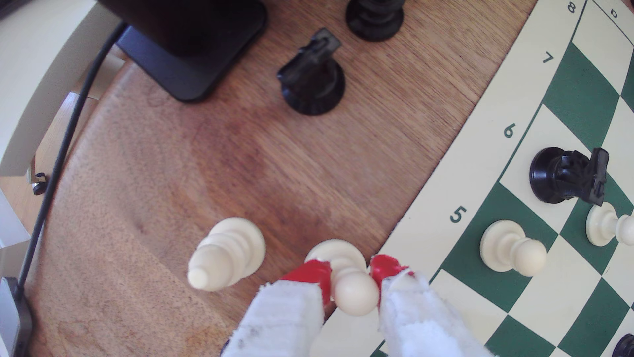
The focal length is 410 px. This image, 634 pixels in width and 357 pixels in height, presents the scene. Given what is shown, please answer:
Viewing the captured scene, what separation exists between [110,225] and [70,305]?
0.051 m

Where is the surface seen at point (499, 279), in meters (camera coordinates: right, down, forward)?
(0.062, 0.035, 0.138)

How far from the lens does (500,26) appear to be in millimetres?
136

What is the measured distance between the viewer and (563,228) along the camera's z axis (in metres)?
0.138

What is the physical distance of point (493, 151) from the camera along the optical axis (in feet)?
0.449

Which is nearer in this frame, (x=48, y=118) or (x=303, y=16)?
(x=303, y=16)

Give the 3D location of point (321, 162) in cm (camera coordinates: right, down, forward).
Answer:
(-0.4, -0.8, 13.8)

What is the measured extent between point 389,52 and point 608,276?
5.43 inches

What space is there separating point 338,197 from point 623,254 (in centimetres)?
13.7

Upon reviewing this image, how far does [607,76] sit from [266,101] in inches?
5.88

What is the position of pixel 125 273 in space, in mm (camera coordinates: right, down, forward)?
(-82, 34, 139)

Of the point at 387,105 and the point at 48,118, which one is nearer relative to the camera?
the point at 387,105

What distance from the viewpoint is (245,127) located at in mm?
138

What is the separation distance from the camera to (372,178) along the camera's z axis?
13.8 centimetres

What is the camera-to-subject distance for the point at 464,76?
137 millimetres

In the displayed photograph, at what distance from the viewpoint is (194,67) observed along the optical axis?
0.132m

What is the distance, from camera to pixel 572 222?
0.138m

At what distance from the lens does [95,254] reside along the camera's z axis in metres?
0.139

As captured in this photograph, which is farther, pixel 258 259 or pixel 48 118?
pixel 48 118

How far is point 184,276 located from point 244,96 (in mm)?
70

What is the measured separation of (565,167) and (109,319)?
0.617ft
